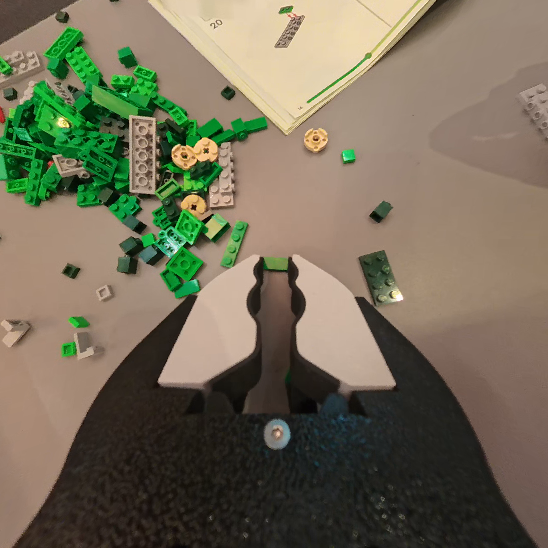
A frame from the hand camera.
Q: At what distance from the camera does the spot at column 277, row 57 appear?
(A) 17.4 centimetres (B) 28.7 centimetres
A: (A)
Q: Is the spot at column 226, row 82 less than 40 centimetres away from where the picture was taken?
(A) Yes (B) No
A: (A)
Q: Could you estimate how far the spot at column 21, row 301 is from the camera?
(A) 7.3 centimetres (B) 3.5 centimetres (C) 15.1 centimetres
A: (C)
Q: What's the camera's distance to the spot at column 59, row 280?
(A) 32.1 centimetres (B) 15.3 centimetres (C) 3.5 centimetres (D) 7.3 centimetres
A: (B)
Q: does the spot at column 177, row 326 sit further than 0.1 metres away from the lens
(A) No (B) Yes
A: (A)
